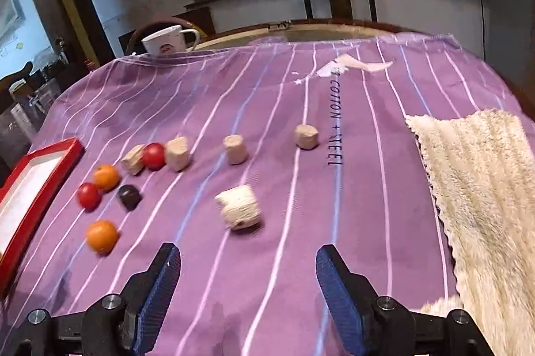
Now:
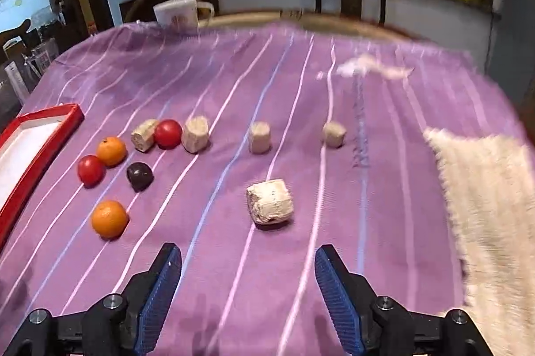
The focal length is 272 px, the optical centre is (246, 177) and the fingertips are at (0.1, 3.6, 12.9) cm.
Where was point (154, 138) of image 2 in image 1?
[143, 161]
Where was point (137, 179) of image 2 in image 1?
[126, 199]
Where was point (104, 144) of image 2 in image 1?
[99, 171]
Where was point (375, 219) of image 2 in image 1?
[351, 214]
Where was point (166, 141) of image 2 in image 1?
[153, 163]
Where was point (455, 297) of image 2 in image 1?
[445, 289]
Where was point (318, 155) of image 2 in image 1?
[292, 158]
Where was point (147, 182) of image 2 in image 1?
[135, 201]
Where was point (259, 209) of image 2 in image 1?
[225, 215]
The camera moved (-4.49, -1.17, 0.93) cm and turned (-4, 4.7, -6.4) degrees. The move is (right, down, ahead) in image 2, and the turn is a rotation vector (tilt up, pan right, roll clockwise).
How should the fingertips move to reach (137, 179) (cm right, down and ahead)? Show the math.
Same point in image 1: (126, 199)
Lens distortion: too large to triangulate
Depth by eye ≈ 25.2 cm
Right of the camera ≈ -10.7 cm
Down from the camera ≈ 0.2 cm
Offset = (right, down, depth) - fingertips = (-10.7, 0.2, 25.2) - (0.1, 3.6, 12.9) = (-10.8, -3.4, 12.3) cm
Would the fingertips close on that exact spot? no
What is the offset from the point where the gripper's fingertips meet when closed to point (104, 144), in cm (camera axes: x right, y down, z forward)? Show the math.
Same point in image 1: (99, 171)
Lens distortion: too large to triangulate
Depth by eye ≈ 28.0 cm
Right of the camera ≈ -16.3 cm
Down from the camera ≈ -3.8 cm
Offset = (right, down, depth) - fingertips = (-16.3, -3.8, 28.0) - (0.1, 3.6, 12.9) = (-16.4, -7.4, 15.1) cm
Would the fingertips close on that exact spot? no
